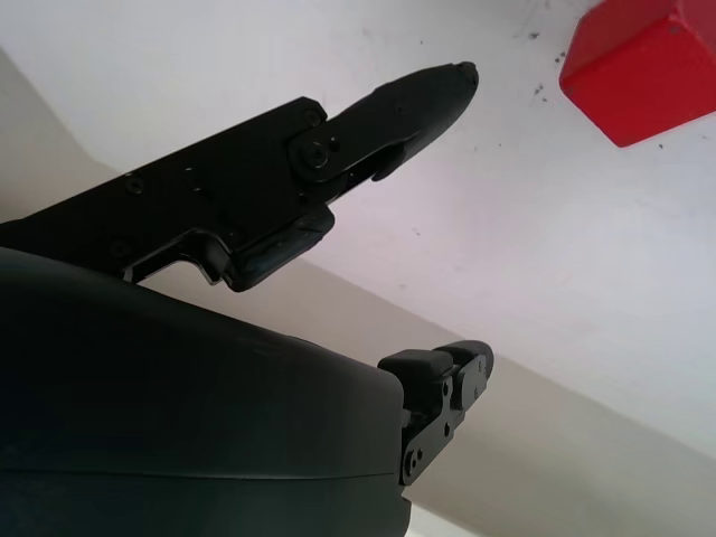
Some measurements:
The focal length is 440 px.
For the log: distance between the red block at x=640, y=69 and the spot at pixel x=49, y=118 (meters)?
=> About 0.721 meters
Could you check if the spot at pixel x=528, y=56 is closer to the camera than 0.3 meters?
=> Yes
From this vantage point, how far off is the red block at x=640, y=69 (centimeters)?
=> About 16.3 centimeters
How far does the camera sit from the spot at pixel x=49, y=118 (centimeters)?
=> About 61.1 centimeters
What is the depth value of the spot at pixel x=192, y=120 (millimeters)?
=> About 449 millimeters
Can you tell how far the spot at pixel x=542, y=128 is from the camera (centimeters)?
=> About 26.7 centimeters
